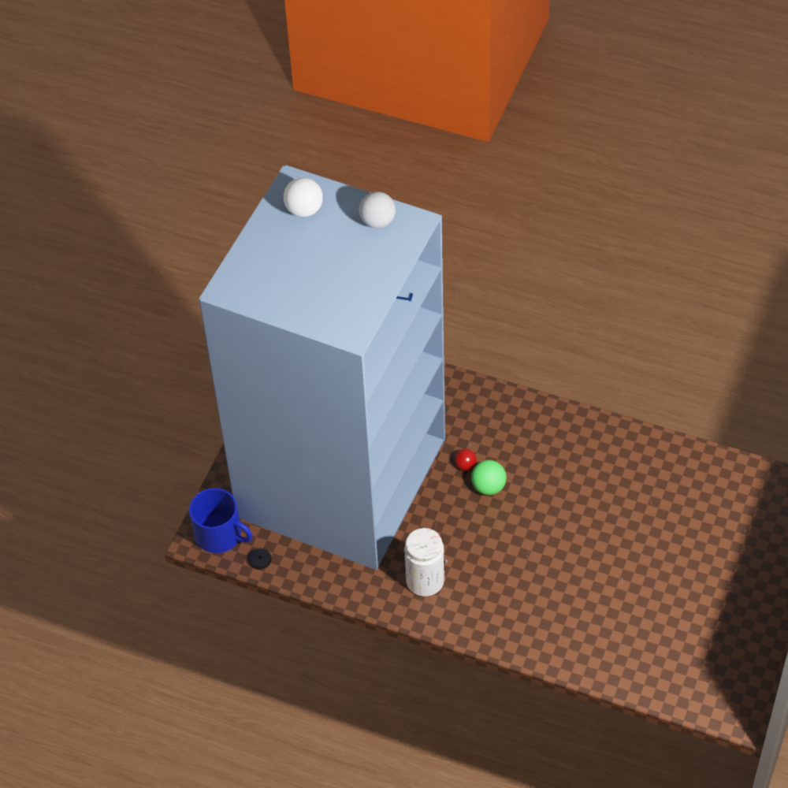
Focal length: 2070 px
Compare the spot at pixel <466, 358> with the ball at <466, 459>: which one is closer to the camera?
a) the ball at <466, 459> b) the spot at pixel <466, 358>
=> a
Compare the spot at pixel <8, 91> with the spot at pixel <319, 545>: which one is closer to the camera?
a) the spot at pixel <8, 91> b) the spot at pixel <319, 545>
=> b
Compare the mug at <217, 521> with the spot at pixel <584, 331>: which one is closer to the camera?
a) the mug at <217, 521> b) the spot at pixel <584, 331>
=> a
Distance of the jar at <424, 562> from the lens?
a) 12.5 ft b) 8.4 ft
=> a
